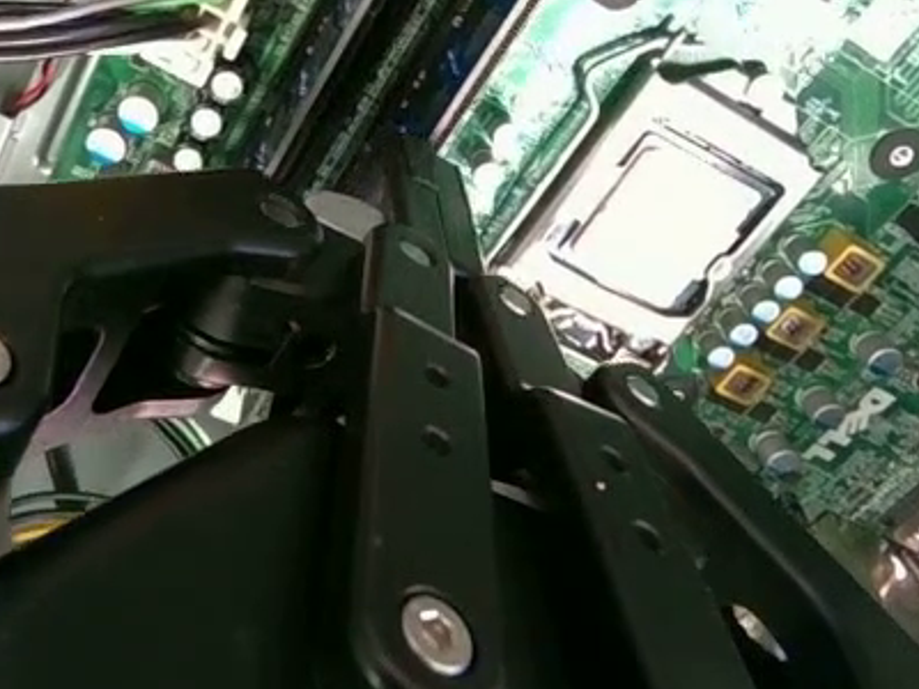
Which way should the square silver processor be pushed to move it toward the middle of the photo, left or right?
left
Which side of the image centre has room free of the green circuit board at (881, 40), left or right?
left
